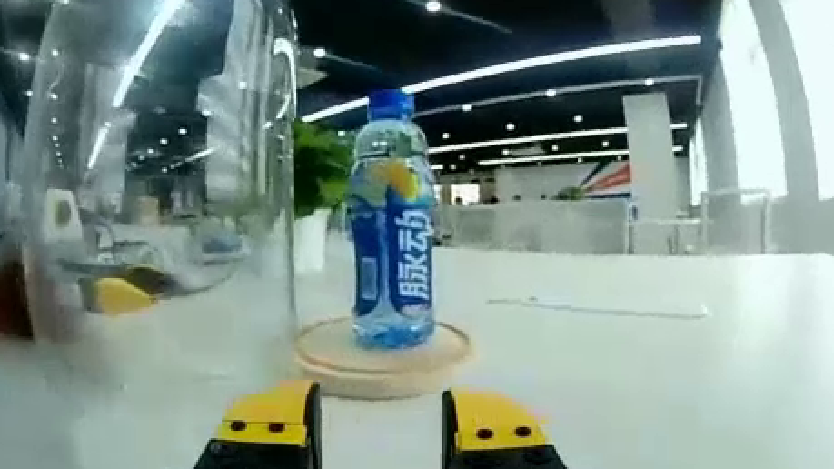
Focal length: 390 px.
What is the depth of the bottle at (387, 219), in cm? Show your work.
Actual size ≈ 6.2 cm
Endpoints: (351, 219), (431, 219)
Apparent size = 431 − 351 = 80 px
Depth = focal length × actual size ÷ apparent size = 390 × 6.2 ÷ 80 = 30.2 cm
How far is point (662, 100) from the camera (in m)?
3.814
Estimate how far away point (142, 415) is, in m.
0.176
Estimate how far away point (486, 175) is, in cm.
498.3
